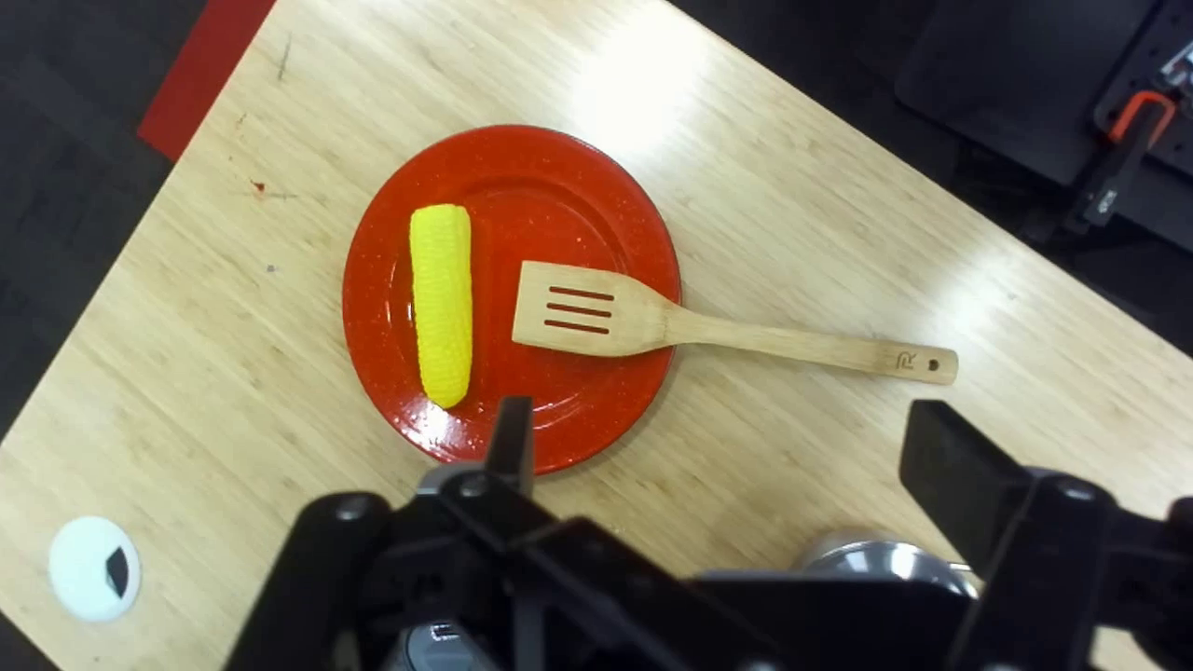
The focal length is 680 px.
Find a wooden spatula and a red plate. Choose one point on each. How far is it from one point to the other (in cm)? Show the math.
Wooden spatula: at (594, 313), depth ≈ 47.5 cm
Red plate: at (561, 211), depth ≈ 50.3 cm
Gap in the image plane ≈ 8.0 cm
Depth gap = 50.3 - 47.5 = 2.8 cm
Total distance = √(gap in the image plane² + depth gap²) = √(8.0² + 2.8²) = 8.5 cm
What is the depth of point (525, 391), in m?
0.512
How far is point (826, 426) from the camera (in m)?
0.478
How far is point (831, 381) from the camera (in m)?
0.476
